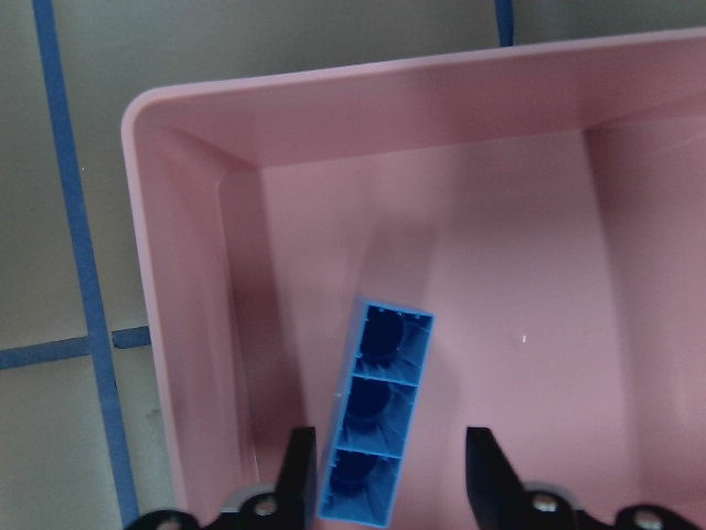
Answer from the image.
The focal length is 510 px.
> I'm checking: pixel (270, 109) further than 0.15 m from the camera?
yep
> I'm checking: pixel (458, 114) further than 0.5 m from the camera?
nope
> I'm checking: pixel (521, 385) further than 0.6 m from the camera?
nope
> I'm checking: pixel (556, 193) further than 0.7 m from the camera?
nope
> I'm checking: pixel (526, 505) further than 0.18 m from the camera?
nope
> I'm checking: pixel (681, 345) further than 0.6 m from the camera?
nope
